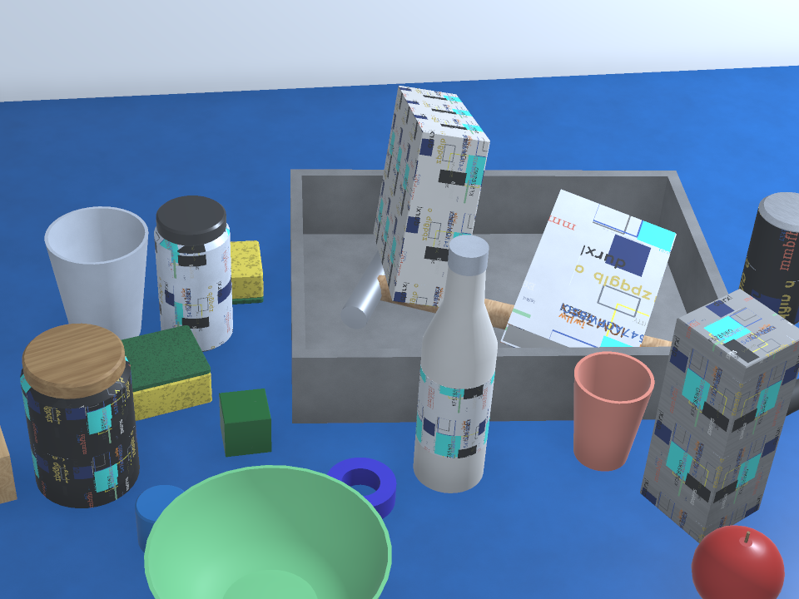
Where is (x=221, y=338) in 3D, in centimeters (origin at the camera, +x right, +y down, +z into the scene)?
(-16.5, 3.6, 128.5)

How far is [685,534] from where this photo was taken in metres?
1.132

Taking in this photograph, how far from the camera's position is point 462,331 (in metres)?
1.065

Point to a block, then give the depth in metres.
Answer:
[245, 422], 1.159 metres

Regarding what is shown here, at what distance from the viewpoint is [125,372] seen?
108.2 centimetres

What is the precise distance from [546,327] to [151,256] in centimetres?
41.8

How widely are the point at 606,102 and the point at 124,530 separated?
0.875 meters

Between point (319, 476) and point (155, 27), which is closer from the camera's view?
point (319, 476)

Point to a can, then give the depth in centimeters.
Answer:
(775, 256), 130.5 centimeters

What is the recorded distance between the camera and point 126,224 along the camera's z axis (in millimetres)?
1278

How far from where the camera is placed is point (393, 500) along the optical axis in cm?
113.3

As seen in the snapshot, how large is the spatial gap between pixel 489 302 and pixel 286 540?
348 millimetres

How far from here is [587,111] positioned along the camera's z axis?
66.34 inches

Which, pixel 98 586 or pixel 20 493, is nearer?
pixel 98 586

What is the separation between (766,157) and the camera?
1.618 m

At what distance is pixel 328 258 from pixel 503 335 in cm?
22.6

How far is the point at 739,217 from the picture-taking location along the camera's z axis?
1.513 m

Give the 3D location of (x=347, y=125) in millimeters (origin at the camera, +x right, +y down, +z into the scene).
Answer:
(-61, -205, 1633)
